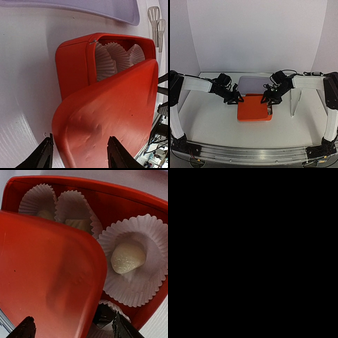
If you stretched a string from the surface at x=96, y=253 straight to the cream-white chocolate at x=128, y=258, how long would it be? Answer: 59 millimeters
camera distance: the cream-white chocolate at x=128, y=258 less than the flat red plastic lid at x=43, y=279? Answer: no
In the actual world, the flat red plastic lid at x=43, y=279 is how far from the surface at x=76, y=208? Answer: 79 millimeters
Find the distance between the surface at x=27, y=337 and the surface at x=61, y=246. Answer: 68 millimeters
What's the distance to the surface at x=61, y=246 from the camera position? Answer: 77 millimeters
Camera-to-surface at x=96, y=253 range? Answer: 70 millimeters
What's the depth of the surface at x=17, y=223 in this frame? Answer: 98 millimeters
